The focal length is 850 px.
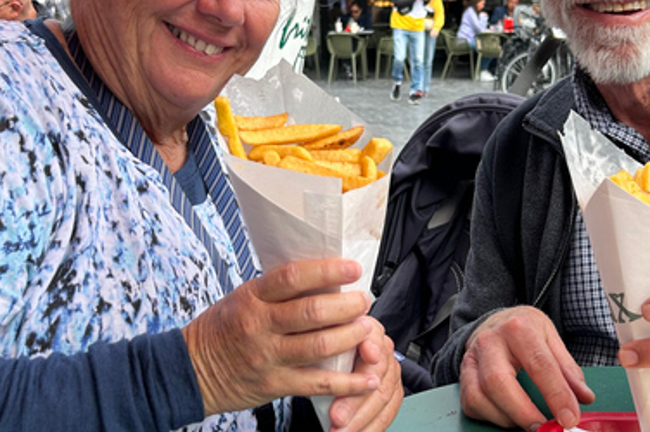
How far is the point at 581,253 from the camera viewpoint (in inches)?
81.6

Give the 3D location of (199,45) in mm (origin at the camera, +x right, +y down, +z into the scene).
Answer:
(-229, -316, 1585)

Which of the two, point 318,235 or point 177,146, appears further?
point 177,146

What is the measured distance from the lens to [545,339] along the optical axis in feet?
5.47

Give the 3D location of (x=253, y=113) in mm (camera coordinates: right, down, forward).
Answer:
(-135, -199, 1642)

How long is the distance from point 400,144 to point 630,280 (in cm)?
774

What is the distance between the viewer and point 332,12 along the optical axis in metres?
19.6

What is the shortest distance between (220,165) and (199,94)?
0.88ft

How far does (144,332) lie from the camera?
4.58ft

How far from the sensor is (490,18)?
707 inches

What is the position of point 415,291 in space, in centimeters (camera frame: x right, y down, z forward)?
(35, 28, 320)

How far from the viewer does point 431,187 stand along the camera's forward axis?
10.6ft

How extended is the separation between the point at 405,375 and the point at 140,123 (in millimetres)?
1031

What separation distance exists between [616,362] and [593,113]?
0.65m

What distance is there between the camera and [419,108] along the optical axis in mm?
12240

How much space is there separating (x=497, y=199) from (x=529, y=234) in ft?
0.49

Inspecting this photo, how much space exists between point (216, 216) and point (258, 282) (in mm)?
546

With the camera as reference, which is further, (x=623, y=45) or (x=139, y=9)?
(x=623, y=45)

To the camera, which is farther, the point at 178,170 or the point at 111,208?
the point at 178,170

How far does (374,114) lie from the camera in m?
11.6

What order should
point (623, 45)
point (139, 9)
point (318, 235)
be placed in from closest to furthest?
1. point (318, 235)
2. point (139, 9)
3. point (623, 45)

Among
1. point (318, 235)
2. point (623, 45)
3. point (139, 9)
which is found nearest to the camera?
point (318, 235)

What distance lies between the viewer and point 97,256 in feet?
4.53
